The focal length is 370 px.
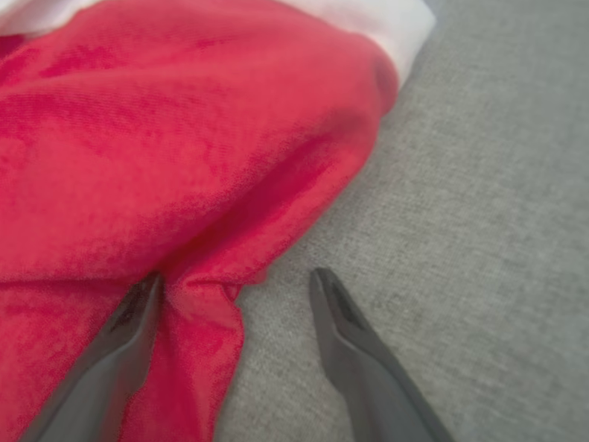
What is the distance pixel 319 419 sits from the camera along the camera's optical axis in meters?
0.077

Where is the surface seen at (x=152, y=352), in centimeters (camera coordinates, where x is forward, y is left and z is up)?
(8.0, 3.3, -3.1)

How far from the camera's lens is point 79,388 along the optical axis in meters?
0.059

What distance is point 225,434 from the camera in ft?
0.249

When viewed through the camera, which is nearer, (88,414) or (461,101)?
(88,414)

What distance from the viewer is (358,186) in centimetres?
10.0

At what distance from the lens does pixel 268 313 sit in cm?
8.6

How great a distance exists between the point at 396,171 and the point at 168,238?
61 mm

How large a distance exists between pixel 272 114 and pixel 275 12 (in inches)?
1.30

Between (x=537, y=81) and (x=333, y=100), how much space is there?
64 mm

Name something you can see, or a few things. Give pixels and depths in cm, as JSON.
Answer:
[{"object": "garment", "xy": [90, 137], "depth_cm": 8.0}]

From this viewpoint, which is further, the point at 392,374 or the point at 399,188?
the point at 399,188

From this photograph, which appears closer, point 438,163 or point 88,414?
point 88,414

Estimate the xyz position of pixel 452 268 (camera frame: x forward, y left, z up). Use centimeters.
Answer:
(8.8, -3.4, -1.1)

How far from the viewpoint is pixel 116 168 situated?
77mm

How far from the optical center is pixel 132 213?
0.073 metres

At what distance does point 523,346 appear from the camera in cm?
7.9

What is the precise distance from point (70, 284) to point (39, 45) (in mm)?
69
